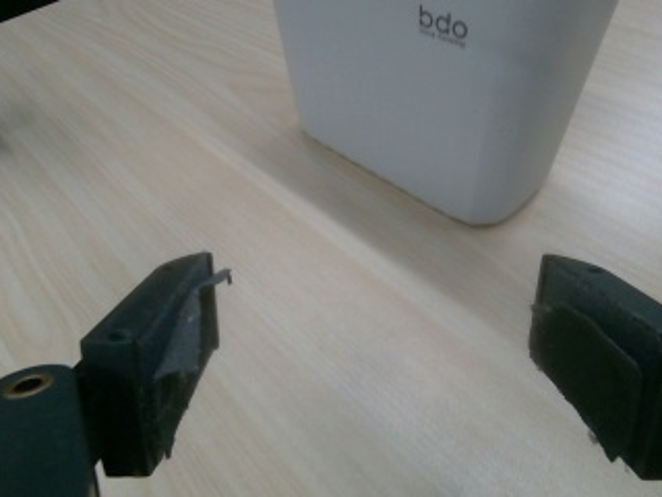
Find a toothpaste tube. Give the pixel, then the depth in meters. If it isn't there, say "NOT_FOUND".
NOT_FOUND
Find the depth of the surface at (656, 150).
Roughly 0.243 m.
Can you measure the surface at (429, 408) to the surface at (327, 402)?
Roughly 0.038 m.
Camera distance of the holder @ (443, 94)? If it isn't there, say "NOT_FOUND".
Roughly 0.173 m.
